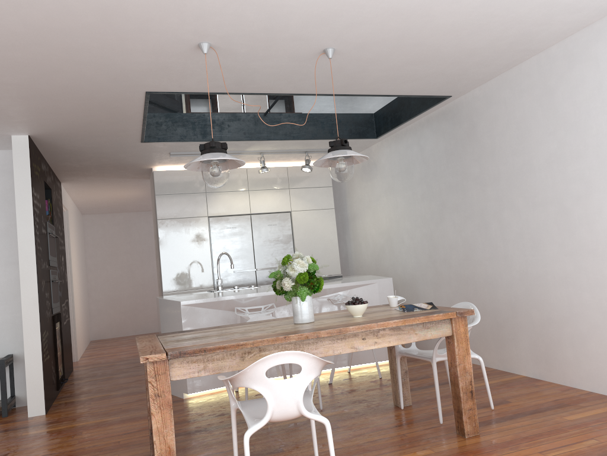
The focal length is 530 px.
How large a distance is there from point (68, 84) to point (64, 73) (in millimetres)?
203

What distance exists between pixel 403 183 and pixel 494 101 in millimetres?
1702

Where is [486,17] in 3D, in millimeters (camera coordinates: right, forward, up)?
(1136, 3267, 1306)

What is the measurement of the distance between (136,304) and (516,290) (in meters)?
8.27

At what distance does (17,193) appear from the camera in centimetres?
473

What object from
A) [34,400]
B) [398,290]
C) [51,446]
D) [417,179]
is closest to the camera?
[51,446]

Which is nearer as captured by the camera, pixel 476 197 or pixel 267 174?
pixel 476 197

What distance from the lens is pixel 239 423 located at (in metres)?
3.81

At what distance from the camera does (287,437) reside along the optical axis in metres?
3.37

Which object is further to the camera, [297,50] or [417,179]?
[417,179]

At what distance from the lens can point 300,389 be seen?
8.05ft

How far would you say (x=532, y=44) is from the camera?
12.4ft

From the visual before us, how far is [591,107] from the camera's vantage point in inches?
140

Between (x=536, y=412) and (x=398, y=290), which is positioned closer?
(x=536, y=412)

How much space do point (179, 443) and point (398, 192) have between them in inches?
149

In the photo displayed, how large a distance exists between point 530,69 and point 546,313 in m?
1.89

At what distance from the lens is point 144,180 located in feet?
24.8

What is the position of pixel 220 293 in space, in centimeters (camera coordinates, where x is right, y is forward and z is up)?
(-81, 512, -64)

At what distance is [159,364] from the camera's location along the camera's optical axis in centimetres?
256

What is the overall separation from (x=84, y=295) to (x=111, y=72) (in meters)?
7.09

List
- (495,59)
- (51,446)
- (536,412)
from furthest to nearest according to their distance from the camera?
(495,59)
(51,446)
(536,412)

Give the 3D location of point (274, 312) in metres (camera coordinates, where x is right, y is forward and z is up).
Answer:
(-0.26, 4.71, -0.76)

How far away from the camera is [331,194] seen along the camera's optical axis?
7.35 meters
